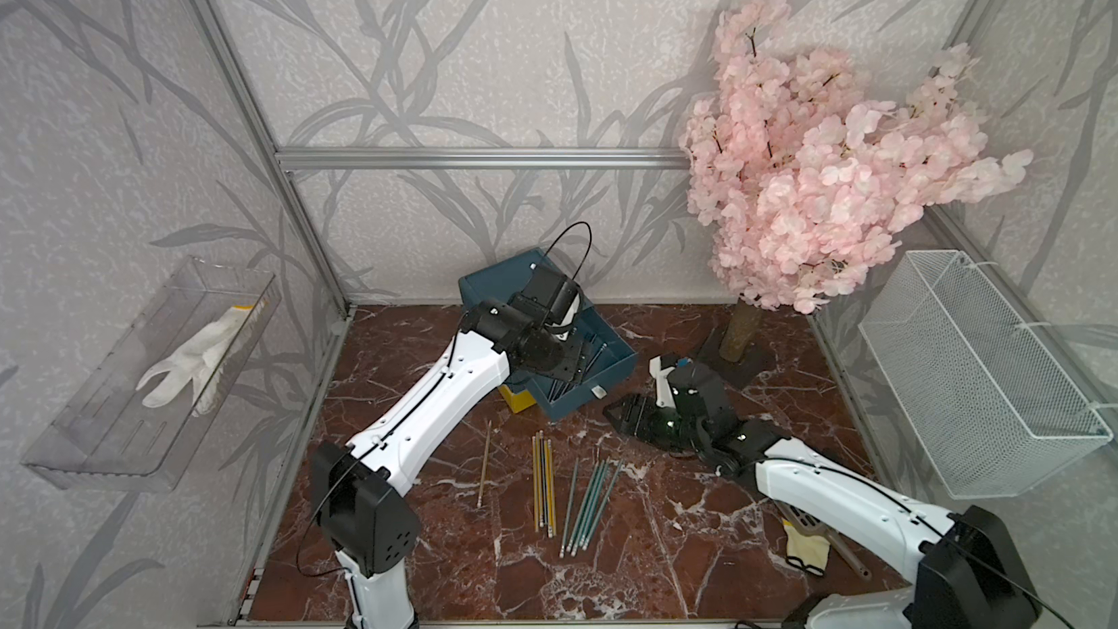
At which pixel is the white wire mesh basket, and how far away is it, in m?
(991, 424), 0.629 m
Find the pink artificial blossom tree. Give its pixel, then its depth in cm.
(801, 184), 62.7 cm
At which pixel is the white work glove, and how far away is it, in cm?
(203, 362), 64.9 cm
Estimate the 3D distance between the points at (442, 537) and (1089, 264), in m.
1.017
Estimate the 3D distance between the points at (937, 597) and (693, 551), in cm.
46.6
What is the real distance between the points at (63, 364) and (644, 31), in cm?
92.5
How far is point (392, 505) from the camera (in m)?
0.454
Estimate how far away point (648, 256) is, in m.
1.180
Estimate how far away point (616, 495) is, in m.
0.921
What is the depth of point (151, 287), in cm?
70.0
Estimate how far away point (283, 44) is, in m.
0.822
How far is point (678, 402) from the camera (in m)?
0.658
